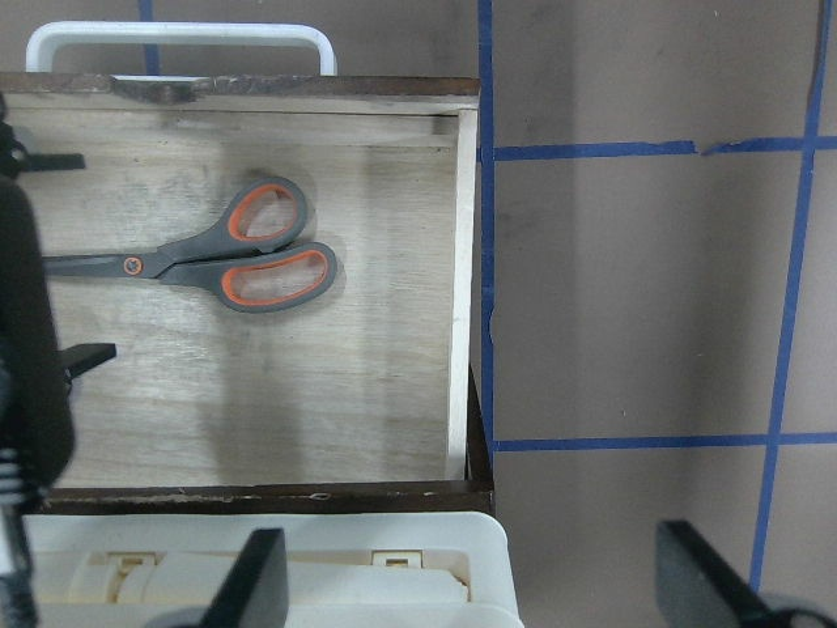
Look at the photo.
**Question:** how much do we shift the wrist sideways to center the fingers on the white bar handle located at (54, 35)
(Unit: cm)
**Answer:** 20.9 centimetres to the left

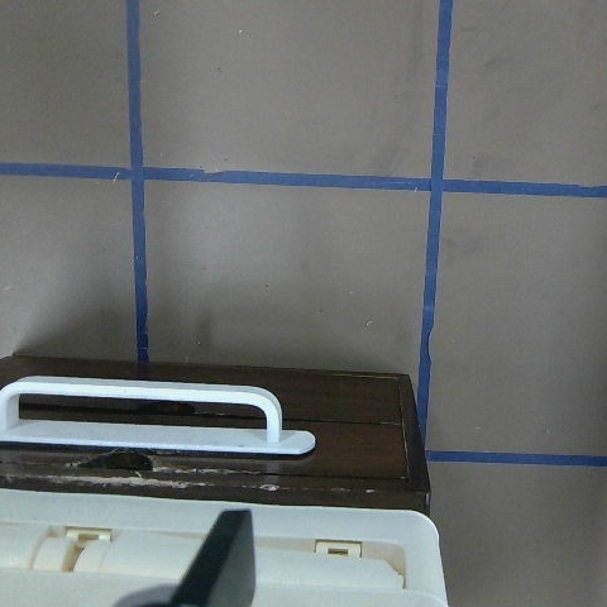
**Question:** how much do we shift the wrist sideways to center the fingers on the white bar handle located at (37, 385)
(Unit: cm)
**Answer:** 21.3 centimetres to the left

